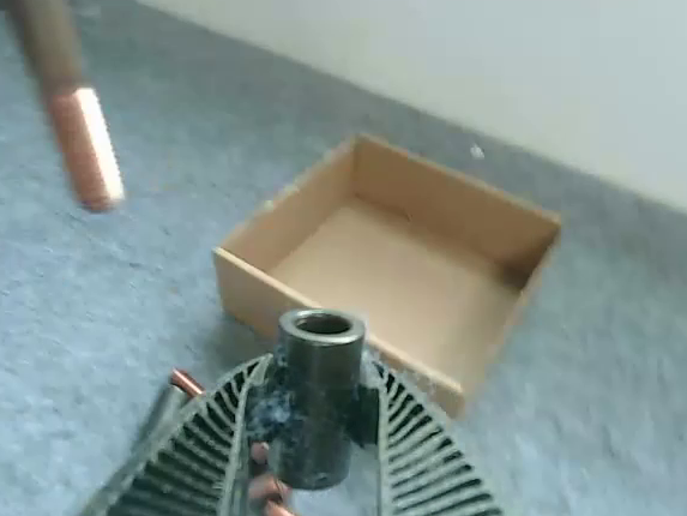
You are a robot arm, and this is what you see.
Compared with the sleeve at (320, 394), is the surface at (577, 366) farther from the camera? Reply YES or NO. YES
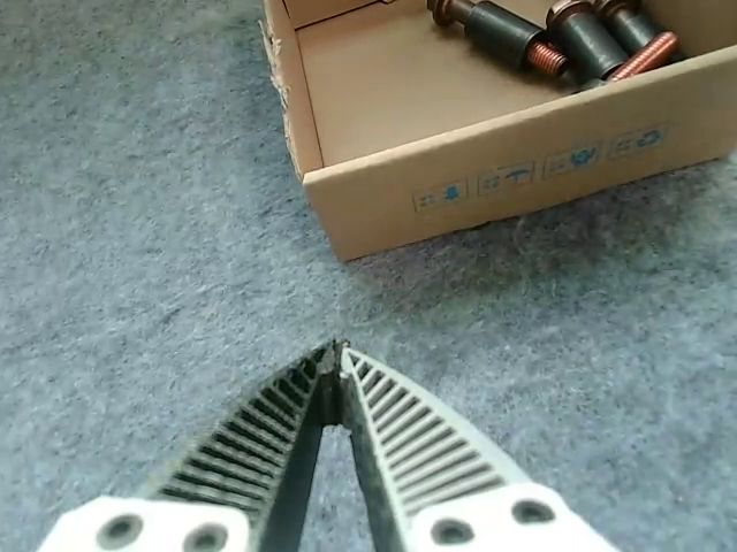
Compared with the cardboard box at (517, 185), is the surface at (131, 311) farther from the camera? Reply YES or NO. YES
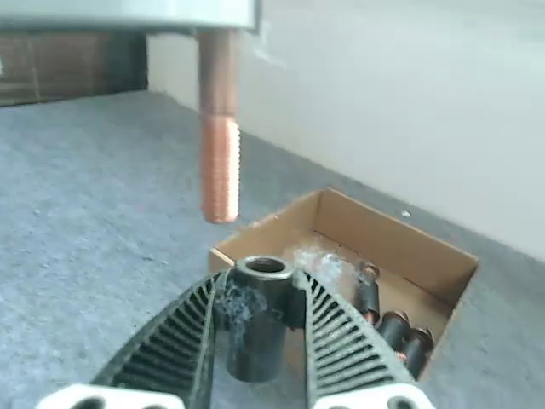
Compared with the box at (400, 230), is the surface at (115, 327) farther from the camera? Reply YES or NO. NO
